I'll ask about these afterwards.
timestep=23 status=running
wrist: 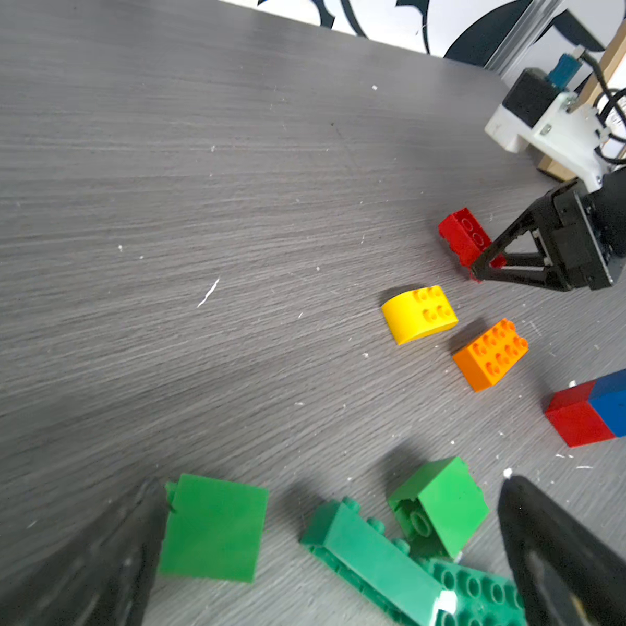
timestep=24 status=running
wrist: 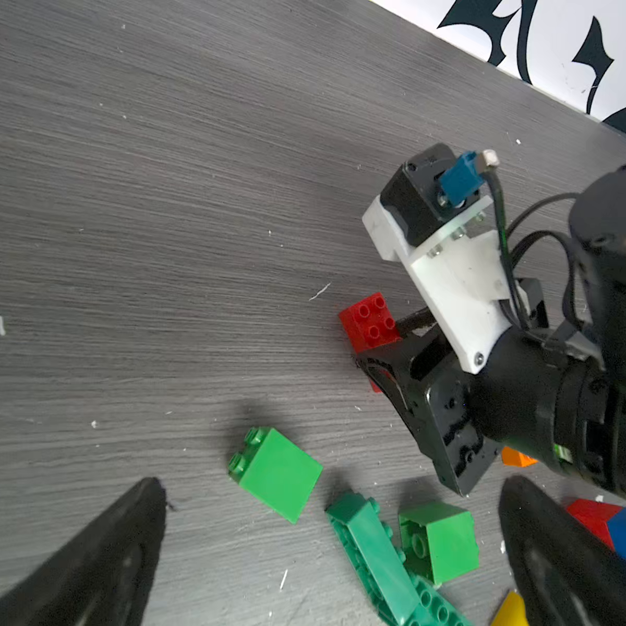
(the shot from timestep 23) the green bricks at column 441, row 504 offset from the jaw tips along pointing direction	5.8 cm
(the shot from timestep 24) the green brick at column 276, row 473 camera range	19.1 cm
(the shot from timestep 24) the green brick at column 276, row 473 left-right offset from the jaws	left by 2.7 cm
